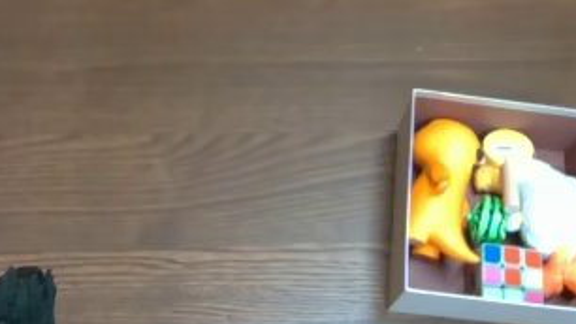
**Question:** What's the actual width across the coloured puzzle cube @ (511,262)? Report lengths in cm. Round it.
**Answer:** 6 centimeters

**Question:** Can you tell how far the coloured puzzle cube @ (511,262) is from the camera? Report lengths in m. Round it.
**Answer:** 0.55 meters

